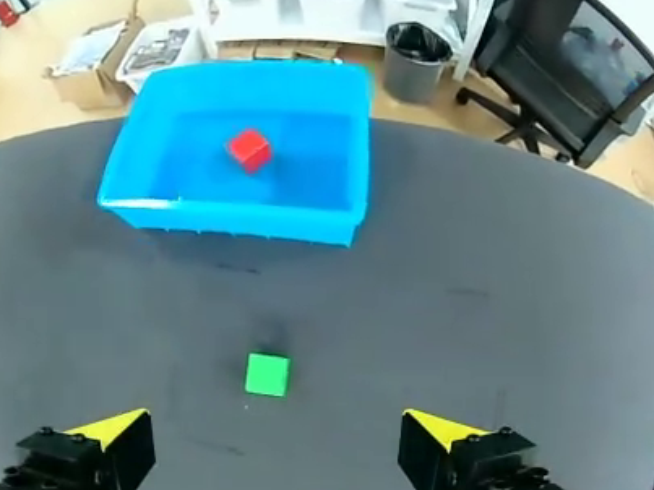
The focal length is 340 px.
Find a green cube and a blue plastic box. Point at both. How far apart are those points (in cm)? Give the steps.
Green cube: pixel (268, 370), depth ≈ 25.5 cm
Blue plastic box: pixel (174, 177), depth ≈ 32.7 cm
Offset across the image ≈ 20.7 cm
Depth offset = 32.7 - 25.5 = 7.2 cm
Straight-line distance = √(offset across the image² + depth offset²) = √(20.7² + 7.2²) = 21.9 cm
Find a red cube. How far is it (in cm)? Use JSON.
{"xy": [250, 148], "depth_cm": 29.1}
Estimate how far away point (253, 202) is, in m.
0.313
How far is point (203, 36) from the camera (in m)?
1.141
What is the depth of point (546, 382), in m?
0.256
